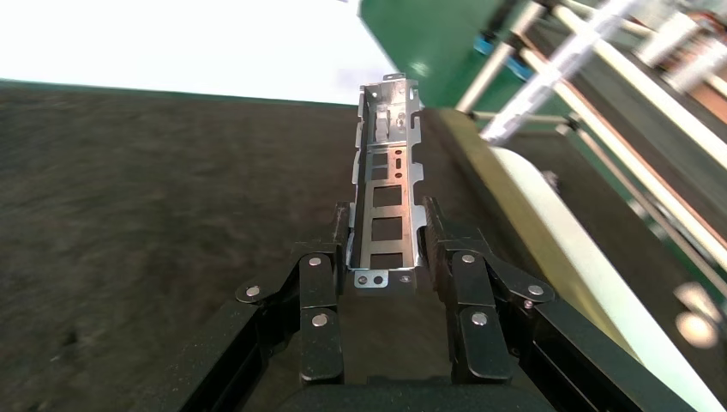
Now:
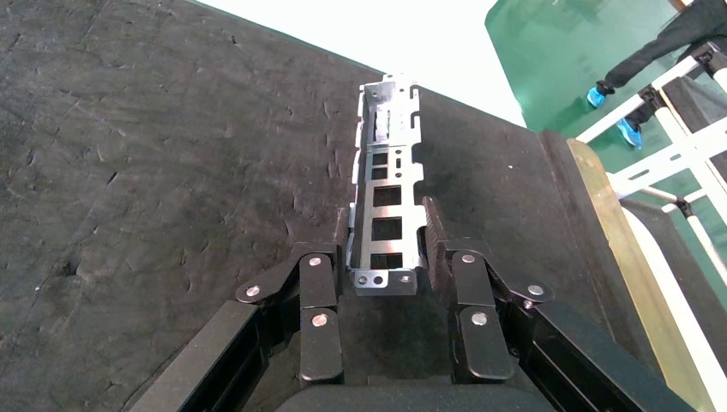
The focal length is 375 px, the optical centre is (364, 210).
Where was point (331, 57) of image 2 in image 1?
[224, 103]
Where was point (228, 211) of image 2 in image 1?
[180, 256]
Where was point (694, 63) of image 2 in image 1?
[537, 6]
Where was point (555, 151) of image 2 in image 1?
[433, 124]
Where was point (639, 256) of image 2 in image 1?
[512, 188]
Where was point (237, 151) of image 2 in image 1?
[171, 207]
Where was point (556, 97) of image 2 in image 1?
[449, 55]
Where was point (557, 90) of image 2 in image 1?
[448, 48]
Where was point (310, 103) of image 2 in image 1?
[219, 148]
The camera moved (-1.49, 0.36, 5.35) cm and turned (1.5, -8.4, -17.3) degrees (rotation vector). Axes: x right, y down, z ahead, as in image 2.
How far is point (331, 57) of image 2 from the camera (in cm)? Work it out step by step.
Match in image 1: (224, 103)
Lens distortion: small
Corrected for the turn = (224, 103) rotated by (-1.5, 8.4, 17.3) degrees = (318, 90)
Disparity in y = 90 − 57 = 33 px
Pixels from centre = 90 − 210 = -120 px
Depth = (focal length × move down − pixels from centre × move ahead) ÷ disparity = (375 × 0.36 − (-120) × 5.35) ÷ 33 = (135 − (-642)) ÷ 33 = 777 ÷ 33 = 23.5 cm
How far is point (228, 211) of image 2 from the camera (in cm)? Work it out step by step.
Match in image 1: (180, 256)
Lens distortion: small
Corrected for the turn = (180, 256) rotated by (-1.5, 8.4, 17.3) degrees = (237, 217)
Disparity in x = 237 − 228 = 9 px, too small to triangulate
Depth by eye ≈ 15.8 cm
